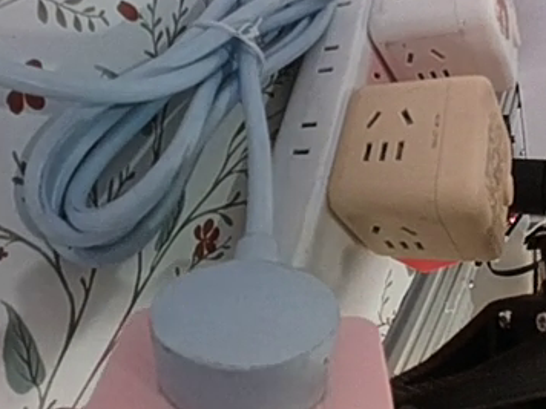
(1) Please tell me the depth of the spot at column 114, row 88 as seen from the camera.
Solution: 14.9cm
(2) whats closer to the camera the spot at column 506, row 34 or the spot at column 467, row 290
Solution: the spot at column 506, row 34
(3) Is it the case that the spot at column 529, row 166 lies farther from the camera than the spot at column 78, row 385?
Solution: yes
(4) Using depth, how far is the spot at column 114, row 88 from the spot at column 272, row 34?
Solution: 8.5cm
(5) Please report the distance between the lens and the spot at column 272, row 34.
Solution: 21.0cm
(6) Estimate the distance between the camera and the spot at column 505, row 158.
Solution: 19.6cm
